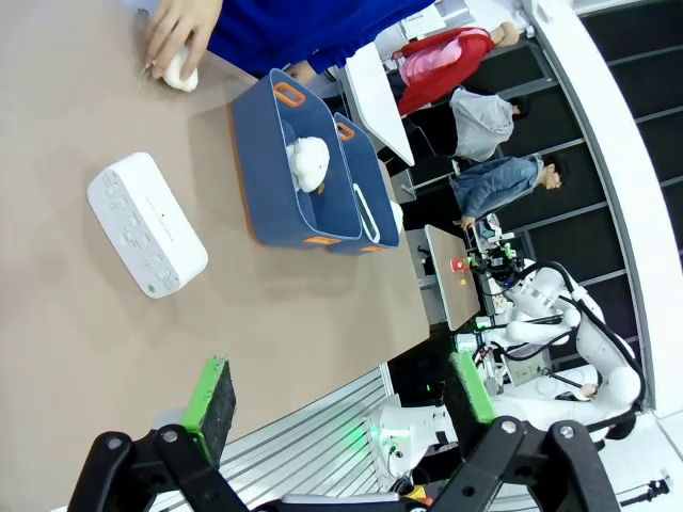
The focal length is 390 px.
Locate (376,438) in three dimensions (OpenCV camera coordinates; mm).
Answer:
(95, 480, 972)

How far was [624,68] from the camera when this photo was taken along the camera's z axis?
3.04 meters

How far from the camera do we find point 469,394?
11.5cm

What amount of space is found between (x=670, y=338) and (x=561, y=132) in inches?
105.39

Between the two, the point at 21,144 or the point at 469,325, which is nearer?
the point at 21,144

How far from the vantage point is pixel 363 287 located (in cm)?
83.8

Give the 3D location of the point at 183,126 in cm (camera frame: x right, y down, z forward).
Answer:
(-21.4, -18.3, 47.4)

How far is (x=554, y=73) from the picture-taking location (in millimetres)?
3540

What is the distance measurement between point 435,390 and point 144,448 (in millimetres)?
2238

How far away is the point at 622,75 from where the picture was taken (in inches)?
120.76

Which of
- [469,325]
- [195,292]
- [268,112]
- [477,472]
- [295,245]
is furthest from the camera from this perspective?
[469,325]

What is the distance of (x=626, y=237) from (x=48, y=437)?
180.78 inches

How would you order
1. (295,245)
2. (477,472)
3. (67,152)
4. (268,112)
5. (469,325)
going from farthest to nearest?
(469,325) → (295,245) → (268,112) → (67,152) → (477,472)

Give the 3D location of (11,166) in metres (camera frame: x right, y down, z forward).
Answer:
(-0.300, -0.086, 0.252)

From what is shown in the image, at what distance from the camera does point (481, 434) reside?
9.7 centimetres

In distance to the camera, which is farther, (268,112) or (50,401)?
(268,112)

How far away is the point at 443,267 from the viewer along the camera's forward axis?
2.13 m

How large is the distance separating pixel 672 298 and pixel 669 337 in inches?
17.78

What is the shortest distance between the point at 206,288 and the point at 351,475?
0.66 m

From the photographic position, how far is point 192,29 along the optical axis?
409 mm

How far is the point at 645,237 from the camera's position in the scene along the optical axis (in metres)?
3.23

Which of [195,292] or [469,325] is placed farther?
[469,325]

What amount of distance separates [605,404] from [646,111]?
4023 millimetres
